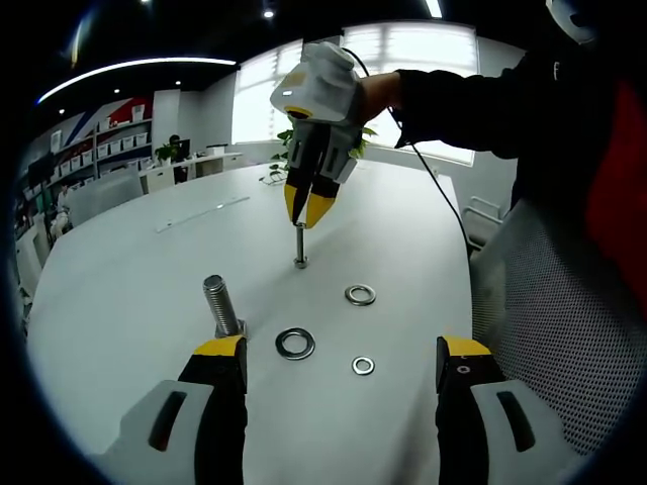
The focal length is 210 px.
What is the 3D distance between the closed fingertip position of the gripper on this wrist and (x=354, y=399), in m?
0.061

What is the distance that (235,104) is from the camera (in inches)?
131.04

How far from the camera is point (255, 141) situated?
3345 millimetres

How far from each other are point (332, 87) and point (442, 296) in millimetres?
264

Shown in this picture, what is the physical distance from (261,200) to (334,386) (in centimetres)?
52.0

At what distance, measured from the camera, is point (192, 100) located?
3.669m

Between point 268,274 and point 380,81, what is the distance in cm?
27.6

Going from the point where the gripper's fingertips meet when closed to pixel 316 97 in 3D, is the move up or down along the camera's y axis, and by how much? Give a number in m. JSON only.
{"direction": "up", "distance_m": 0.179}

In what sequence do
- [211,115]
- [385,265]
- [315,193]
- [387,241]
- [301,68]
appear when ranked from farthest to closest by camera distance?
1. [211,115]
2. [387,241]
3. [385,265]
4. [315,193]
5. [301,68]

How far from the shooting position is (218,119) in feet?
12.016

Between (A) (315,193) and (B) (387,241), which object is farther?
(B) (387,241)

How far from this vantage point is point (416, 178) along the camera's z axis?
1157 mm

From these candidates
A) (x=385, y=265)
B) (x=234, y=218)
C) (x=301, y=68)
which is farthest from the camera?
(x=234, y=218)

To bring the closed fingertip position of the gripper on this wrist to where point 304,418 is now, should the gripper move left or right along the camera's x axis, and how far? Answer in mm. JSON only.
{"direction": "left", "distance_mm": 25}

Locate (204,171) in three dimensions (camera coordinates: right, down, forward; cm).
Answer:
(-217.8, -127.6, 294.5)

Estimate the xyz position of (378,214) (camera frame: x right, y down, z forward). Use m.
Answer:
(0.106, -0.079, 0.504)

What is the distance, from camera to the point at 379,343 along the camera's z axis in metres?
0.183

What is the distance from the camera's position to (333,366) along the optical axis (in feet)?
0.524

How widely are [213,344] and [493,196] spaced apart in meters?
2.450

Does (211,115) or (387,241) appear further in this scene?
(211,115)

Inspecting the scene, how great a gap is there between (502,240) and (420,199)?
18.38 inches

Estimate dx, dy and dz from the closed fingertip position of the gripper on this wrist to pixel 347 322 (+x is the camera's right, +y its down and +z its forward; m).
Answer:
(0.009, 0.018, 0.090)

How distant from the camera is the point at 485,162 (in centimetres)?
166.4

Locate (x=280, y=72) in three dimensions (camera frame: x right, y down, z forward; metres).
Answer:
(-0.929, -3.010, 2.673)

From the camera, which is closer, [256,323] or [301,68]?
[301,68]

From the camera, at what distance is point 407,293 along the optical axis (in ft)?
0.824

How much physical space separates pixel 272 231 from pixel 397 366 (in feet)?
1.013
